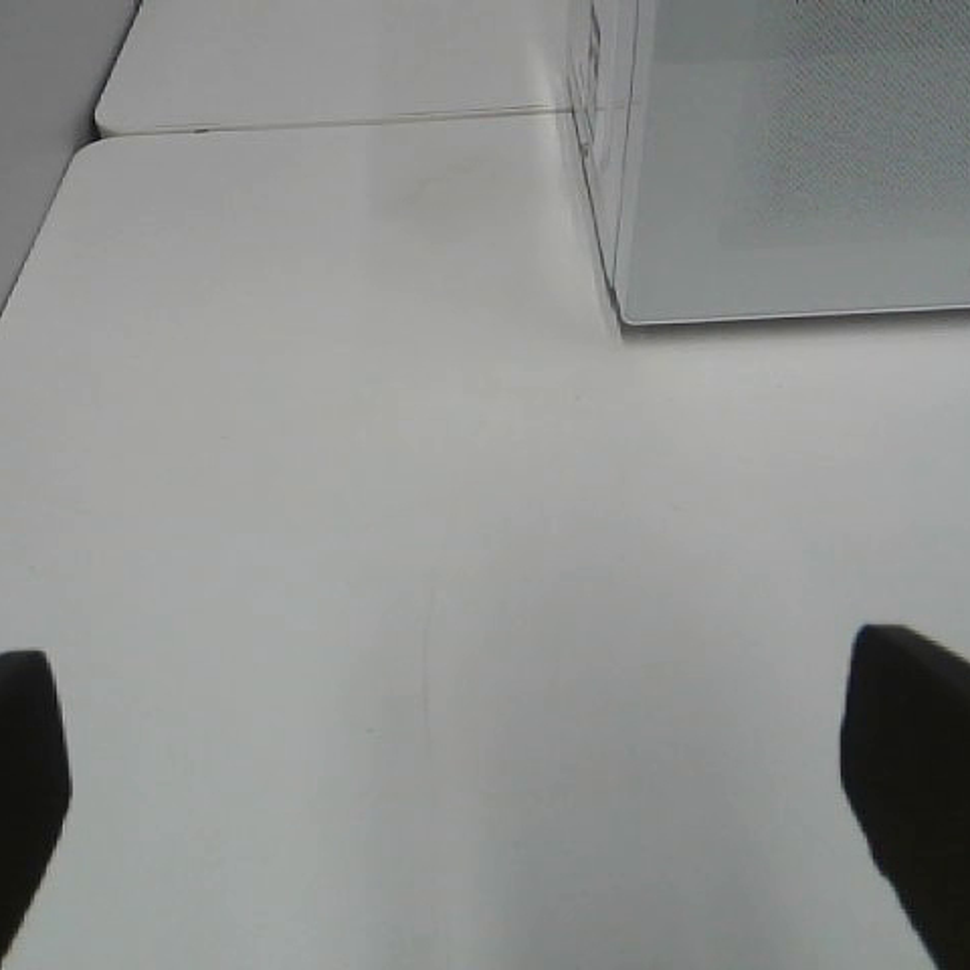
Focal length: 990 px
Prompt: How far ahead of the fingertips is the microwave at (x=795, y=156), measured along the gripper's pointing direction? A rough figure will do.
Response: roughly 15 in

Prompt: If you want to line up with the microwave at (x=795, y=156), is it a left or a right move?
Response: right

